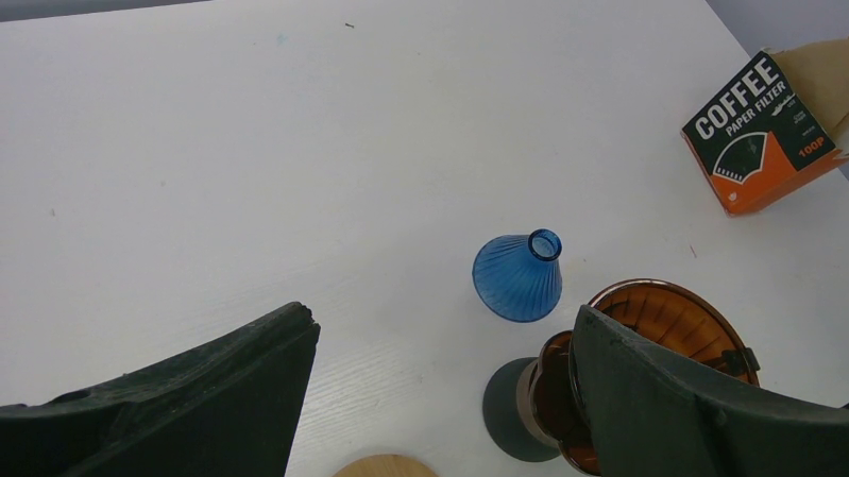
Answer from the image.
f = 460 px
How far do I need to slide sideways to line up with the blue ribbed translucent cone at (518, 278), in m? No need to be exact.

Right: 0.06 meters.

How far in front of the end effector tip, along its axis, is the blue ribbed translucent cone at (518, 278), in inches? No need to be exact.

7 inches.

